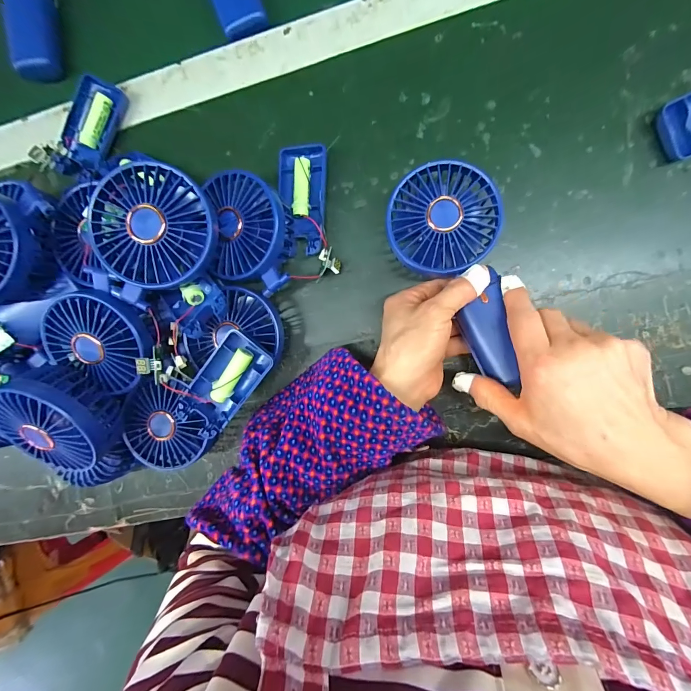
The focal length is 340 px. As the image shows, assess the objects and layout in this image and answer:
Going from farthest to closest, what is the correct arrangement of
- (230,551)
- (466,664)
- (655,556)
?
(230,551) > (655,556) > (466,664)

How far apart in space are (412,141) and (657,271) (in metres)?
0.236

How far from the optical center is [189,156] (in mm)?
327

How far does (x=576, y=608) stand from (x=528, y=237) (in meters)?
0.266

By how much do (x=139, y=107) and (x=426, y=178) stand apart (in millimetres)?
290

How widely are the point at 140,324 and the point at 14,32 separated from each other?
1.082 feet

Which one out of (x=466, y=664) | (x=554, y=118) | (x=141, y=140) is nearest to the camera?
(x=466, y=664)

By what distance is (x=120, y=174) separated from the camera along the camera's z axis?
0.239 m

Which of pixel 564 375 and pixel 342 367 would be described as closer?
pixel 564 375

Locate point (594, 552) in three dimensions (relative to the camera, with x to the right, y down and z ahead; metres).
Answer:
(0.127, 0.106, 0.174)

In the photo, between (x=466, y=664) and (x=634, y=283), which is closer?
(x=466, y=664)

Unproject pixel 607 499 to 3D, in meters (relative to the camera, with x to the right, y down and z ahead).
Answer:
(0.163, 0.096, 0.213)

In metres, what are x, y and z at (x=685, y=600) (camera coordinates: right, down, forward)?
(0.161, 0.121, 0.162)

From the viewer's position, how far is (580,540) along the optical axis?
180 millimetres

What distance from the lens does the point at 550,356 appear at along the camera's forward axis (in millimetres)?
209

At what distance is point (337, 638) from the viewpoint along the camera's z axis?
0.156 metres

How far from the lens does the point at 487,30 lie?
291 millimetres

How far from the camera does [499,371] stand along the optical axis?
259 mm

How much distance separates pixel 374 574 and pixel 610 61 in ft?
1.384

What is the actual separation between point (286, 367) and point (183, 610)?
0.636ft

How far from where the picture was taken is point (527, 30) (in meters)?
0.288

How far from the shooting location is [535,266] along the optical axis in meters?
0.302

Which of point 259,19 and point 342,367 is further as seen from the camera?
point 259,19
